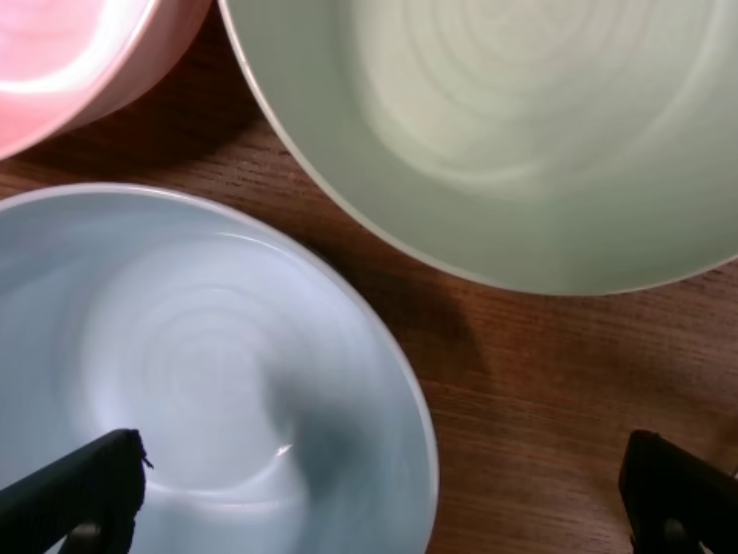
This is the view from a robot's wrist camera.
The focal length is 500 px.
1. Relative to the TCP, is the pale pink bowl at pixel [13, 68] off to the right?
no
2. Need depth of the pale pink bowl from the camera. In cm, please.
12.6 centimetres
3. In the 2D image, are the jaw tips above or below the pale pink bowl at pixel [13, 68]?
below
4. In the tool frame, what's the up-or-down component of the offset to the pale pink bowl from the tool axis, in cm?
up by 6.5 centimetres
